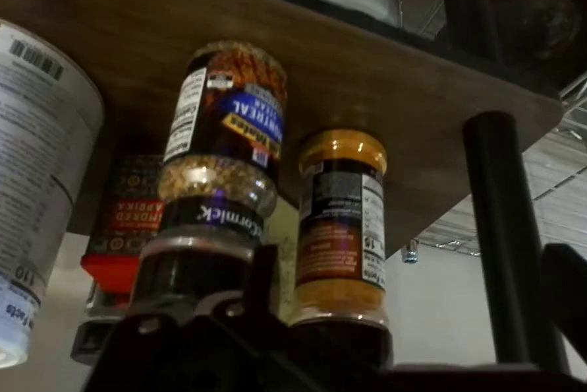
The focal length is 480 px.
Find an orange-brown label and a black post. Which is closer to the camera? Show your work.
Orange-brown label: at (338, 229), depth ≈ 26.5 cm
Black post: at (501, 224), depth ≈ 24.1 cm
Compare the depths: 24.1 < 26.5
Answer: black post
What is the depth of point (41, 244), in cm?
22.3
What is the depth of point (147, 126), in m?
0.30
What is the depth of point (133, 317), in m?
0.11
